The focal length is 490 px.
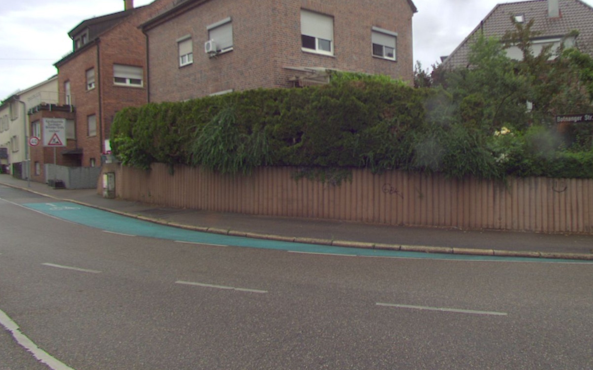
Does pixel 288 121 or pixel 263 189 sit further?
pixel 263 189

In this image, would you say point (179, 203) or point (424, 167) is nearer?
point (424, 167)

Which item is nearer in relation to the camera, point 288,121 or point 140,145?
point 288,121

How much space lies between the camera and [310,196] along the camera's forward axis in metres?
15.3

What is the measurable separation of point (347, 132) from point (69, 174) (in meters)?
20.7

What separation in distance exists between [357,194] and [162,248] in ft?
20.5

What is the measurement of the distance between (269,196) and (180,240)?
429 cm

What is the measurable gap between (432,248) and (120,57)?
26055mm

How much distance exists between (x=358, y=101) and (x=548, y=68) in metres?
14.8

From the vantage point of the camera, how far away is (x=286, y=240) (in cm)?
1180

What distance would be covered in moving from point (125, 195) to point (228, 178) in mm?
7473

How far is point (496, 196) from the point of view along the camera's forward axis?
13768 millimetres

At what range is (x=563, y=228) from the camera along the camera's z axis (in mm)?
13600

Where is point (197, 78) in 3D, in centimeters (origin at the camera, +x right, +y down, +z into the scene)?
(-437, -461, 2218)

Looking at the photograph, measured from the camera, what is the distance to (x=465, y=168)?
13527mm

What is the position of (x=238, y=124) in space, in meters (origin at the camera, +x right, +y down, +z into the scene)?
(-1.79, -1.88, 15.67)

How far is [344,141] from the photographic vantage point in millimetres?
14314

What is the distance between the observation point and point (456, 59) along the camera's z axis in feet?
93.2

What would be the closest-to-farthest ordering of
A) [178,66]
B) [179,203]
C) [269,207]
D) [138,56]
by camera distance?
[269,207] < [179,203] < [178,66] < [138,56]

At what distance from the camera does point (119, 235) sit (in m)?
13.0

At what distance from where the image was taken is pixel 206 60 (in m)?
21.5

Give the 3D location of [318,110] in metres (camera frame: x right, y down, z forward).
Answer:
(0.65, -2.16, 14.49)

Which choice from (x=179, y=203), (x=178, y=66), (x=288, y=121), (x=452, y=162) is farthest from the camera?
(x=178, y=66)
